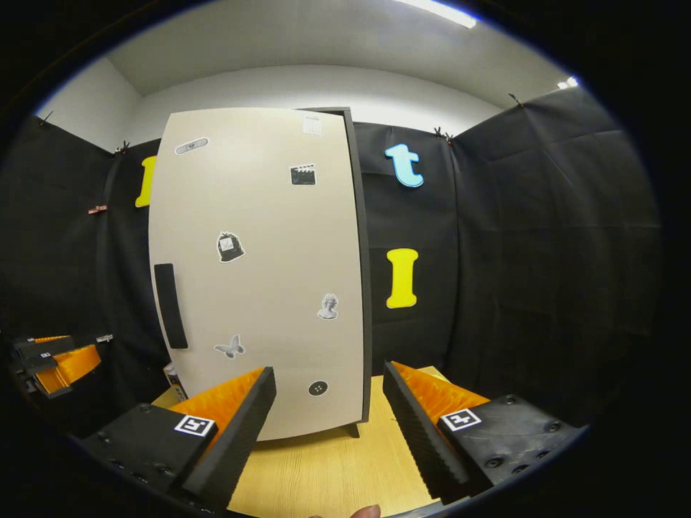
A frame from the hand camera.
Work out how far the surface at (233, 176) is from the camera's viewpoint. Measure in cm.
Around 29.9 centimetres

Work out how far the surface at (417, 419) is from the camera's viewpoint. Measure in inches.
Around 3.0 inches

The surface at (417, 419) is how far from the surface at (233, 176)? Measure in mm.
Around 373 millimetres

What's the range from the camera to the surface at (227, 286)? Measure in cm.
Around 30.0 centimetres

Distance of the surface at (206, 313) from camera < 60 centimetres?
Yep

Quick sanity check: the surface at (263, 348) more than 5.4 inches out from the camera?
Yep

